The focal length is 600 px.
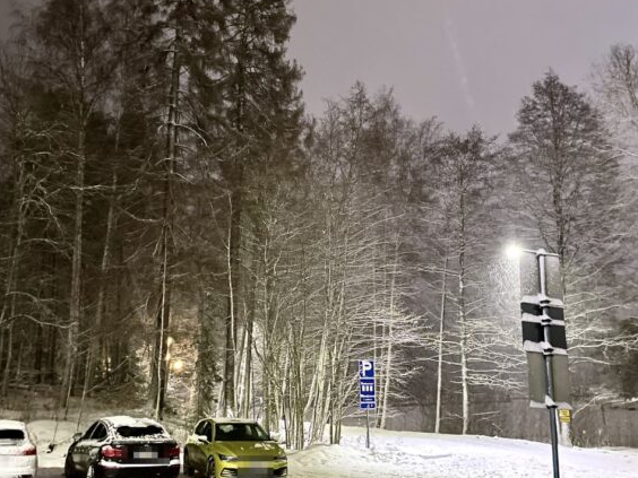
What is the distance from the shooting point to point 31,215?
21750mm

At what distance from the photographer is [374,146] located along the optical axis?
79.3 feet

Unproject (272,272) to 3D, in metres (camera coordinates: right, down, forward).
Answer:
(-1.56, 1.12, 19.89)

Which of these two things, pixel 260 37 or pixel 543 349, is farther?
pixel 260 37

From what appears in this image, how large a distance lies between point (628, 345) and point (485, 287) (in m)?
7.19

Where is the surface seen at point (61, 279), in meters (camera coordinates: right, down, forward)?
(-12.57, 1.98, 29.29)

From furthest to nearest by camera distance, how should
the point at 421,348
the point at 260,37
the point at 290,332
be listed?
1. the point at 421,348
2. the point at 260,37
3. the point at 290,332

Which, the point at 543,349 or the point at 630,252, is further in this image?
the point at 630,252

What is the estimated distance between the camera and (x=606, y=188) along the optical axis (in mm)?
25144

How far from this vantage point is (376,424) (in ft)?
121

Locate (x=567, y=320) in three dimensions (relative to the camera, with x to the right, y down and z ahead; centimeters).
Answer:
(998, 327, 2435)

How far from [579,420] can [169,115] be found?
28.8 meters

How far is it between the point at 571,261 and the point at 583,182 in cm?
347

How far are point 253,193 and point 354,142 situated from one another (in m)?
4.31

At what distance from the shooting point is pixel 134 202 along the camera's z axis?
23.2 meters

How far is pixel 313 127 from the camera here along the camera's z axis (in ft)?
75.4

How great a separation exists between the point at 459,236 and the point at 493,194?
269 cm

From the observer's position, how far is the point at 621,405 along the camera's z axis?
109 ft

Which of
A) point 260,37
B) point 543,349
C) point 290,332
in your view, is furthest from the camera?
point 260,37

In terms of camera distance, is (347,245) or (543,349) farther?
(347,245)

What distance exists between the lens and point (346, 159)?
2214cm

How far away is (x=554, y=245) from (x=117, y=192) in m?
18.4

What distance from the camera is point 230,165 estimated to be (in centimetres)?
2238
